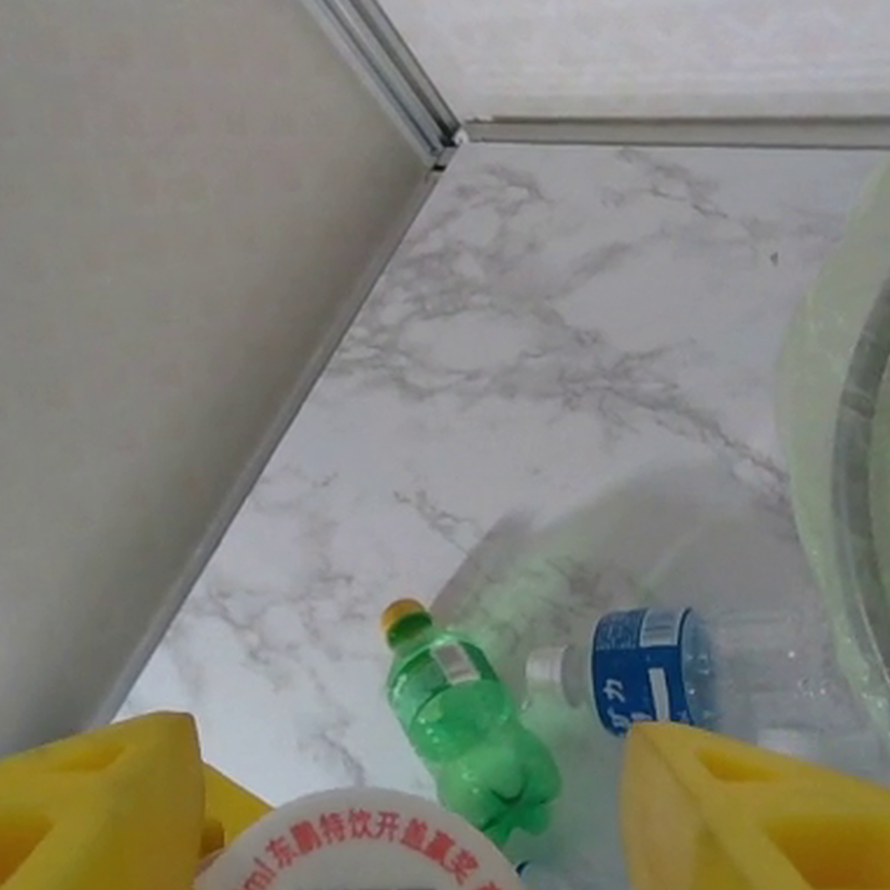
Relative to the camera, the green bottle at 494,769 sits at a depth of 46.3 cm.
The longest side of the green bottle at 494,769 is approximately 15.7 cm.
The green bottle at 494,769 is approximately 5.7 cm in width.
